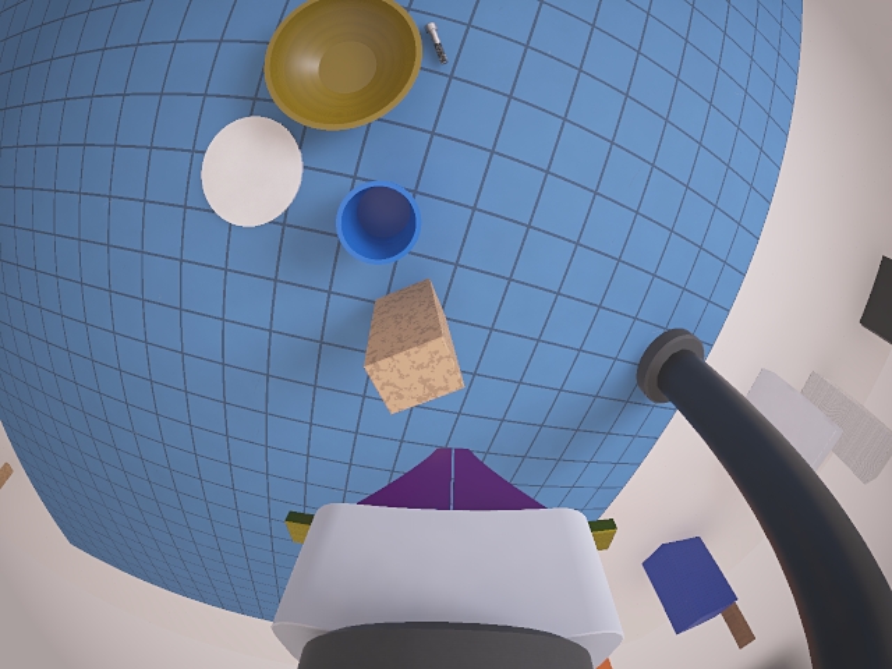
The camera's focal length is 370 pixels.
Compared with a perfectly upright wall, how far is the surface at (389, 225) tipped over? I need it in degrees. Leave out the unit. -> 90
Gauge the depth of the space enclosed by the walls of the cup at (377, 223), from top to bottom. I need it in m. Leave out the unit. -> 0.06
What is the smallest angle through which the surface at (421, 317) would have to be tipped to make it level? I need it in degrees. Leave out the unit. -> 90
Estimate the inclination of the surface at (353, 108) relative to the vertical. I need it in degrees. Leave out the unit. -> 48
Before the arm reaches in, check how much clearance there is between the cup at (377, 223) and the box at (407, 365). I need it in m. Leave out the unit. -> 0.04
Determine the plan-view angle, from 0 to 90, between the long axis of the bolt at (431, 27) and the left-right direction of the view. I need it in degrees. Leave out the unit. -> 71
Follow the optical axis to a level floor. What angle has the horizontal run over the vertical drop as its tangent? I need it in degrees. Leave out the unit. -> 27
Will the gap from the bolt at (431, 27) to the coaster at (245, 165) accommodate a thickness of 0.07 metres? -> Yes.
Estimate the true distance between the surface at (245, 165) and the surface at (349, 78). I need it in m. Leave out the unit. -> 0.10
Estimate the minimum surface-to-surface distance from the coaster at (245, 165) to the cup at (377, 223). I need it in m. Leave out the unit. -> 0.05
